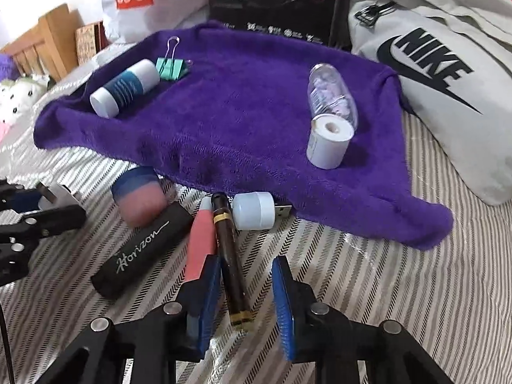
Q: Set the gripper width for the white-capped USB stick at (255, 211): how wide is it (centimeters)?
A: 2.3cm
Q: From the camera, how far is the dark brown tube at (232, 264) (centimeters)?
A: 12.1cm
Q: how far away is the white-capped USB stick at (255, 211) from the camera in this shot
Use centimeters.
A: 13.9cm
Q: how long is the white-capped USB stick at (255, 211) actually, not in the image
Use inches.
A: 1.5in
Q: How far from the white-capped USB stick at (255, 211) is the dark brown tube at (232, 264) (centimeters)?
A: 3.4cm
